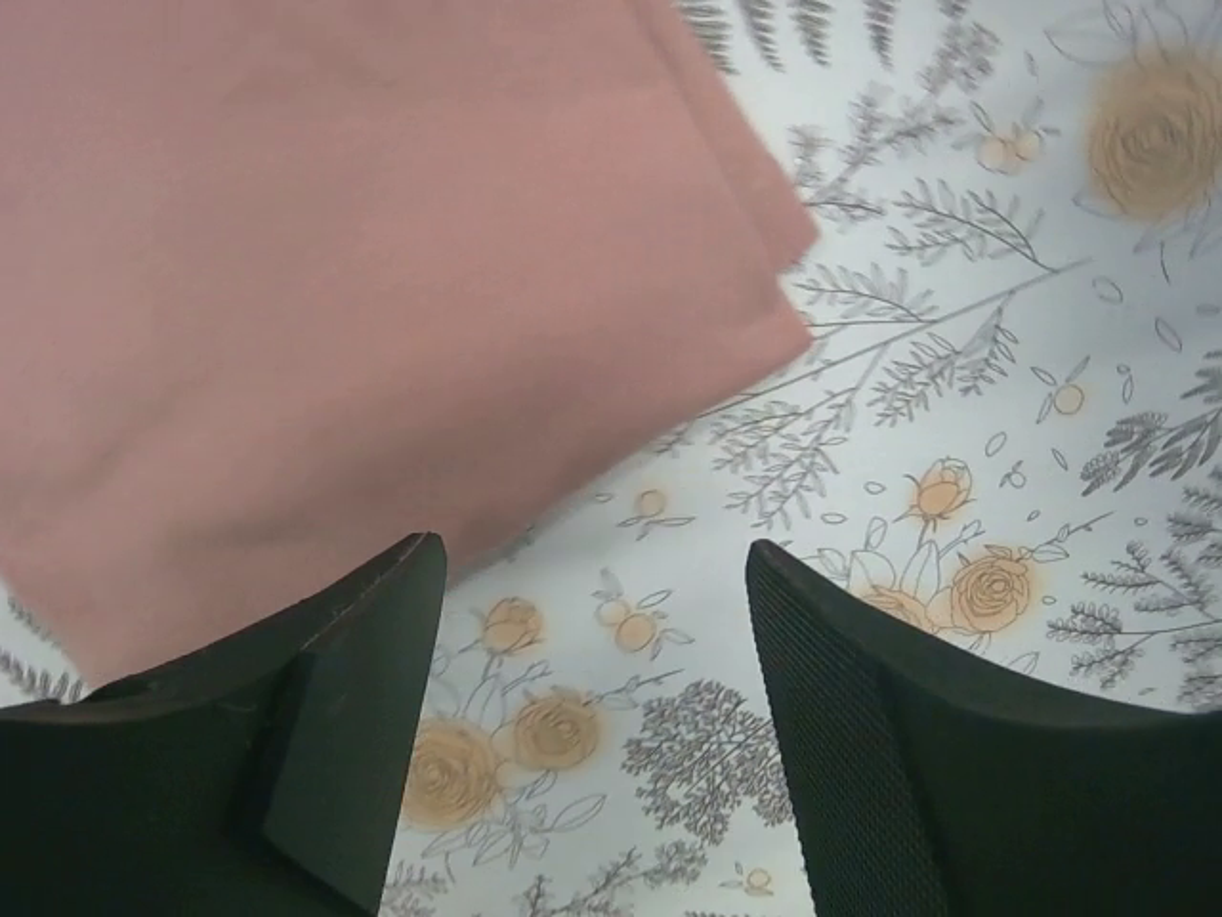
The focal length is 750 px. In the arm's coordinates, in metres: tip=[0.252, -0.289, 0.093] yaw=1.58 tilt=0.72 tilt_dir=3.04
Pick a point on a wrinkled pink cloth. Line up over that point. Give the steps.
Wrinkled pink cloth: pixel (363, 272)
Where the gripper would land: (572, 499)
Offset right in the picture ≈ -0.051 m
Offset up in the picture ≈ 0.059 m
Picture right, in the arm's axes = (cos(yaw), sin(yaw)) = (cos(1.58), sin(1.58)) = (-0.009, 1.000)
Picture up, in the arm's axes = (-sin(yaw), cos(yaw)) = (-1.000, -0.009)
Move = offset right × picture right + offset up × picture up = -0.051 × (-0.009, 1.000) + 0.059 × (-1.000, -0.009) = (-0.059, -0.052) m
Goal = tip + move = (0.252, -0.289) + (-0.059, -0.052) = (0.193, -0.341) m
Length of the move = √((-0.059)² + (-0.052)²) = 0.079 m
Already lined up (within 0.02 m)? 0.079 ≥ 0.02, so no
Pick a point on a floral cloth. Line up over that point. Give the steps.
Floral cloth: pixel (986, 449)
Where the gripper would land: (572, 499)
Offset right in the picture ≈ 0.129 m
Offset up in the picture ≈ 0.010 m
Picture right, in the arm's axes = (cos(yaw), sin(yaw)) = (cos(1.58), sin(1.58)) = (-0.009, 1.000)
Picture up, in the arm's axes = (-sin(yaw), cos(yaw)) = (-1.000, -0.009)
Move = offset right × picture right + offset up × picture up = 0.129 × (-0.009, 1.000) + 0.010 × (-1.000, -0.009) = (-0.011, 0.129) m
Goal = tip + move = (0.252, -0.289) + (-0.011, 0.129) = (0.241, -0.160) m
Length of the move = √((-0.011)² + 0.129²) = 0.129 m
Already lined up (within 0.02 m)? 0.129 ≥ 0.02, so no
